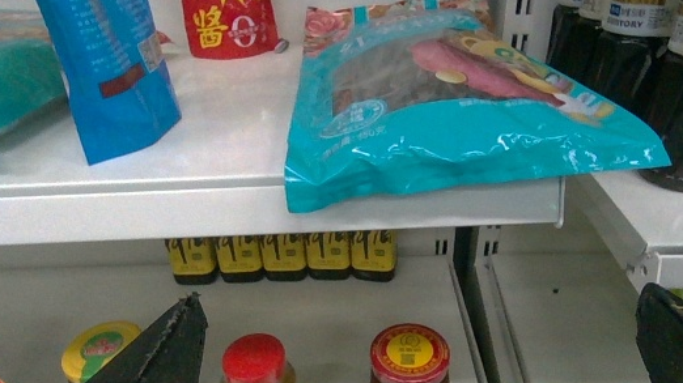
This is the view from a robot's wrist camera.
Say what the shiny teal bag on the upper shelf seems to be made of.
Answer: It seems to be made of glossy plastic film.
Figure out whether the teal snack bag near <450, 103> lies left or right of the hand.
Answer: right
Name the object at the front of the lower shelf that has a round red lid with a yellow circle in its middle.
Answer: A jar with a metal lid
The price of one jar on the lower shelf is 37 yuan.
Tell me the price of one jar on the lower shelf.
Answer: One jar on the lower shelf costs 37 yuan.
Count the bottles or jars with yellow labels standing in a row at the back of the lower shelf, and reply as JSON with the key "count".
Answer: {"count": 5}
